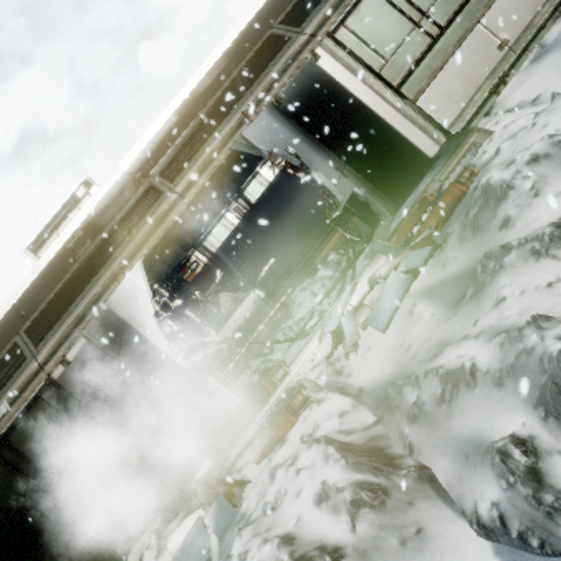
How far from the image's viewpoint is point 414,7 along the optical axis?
899cm

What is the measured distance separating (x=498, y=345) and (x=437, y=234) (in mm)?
3029

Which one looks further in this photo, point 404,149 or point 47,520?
point 404,149

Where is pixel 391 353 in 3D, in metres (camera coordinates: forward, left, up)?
(6.70, -1.28, -0.85)

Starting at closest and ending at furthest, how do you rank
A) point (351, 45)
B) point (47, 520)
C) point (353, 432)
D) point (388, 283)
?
point (353, 432), point (388, 283), point (47, 520), point (351, 45)

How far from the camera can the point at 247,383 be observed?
28.8 feet

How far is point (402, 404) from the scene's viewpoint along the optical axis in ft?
18.2

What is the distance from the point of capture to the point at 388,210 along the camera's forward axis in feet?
28.9

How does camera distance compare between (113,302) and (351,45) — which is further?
(351,45)

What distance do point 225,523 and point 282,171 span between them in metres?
12.4

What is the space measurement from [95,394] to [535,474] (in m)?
6.20

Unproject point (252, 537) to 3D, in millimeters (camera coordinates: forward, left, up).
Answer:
(5240, 307, -2427)

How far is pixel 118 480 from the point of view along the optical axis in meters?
8.06

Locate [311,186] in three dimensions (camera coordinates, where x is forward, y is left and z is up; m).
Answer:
(17.35, -0.93, 3.10)

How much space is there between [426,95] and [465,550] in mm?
7022

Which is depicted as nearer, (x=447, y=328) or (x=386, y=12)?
(x=447, y=328)

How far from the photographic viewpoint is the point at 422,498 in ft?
15.8

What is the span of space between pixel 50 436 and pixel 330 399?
14.1 feet

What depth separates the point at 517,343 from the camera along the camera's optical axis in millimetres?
4592

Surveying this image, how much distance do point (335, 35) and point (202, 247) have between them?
915 cm

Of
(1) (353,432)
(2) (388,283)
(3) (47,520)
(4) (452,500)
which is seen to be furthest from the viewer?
(3) (47,520)

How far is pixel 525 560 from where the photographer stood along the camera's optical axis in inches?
160

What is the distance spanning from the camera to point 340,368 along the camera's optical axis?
7229 millimetres
